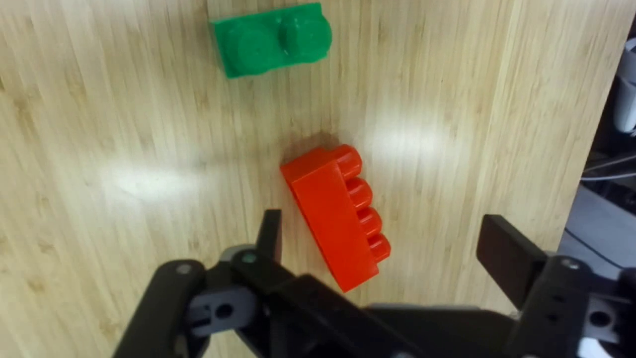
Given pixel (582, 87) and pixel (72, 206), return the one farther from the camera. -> Pixel (582, 87) is farther.
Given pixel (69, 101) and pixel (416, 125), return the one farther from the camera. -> Pixel (416, 125) is farther.
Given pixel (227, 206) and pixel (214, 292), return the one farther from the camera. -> Pixel (227, 206) is farther.
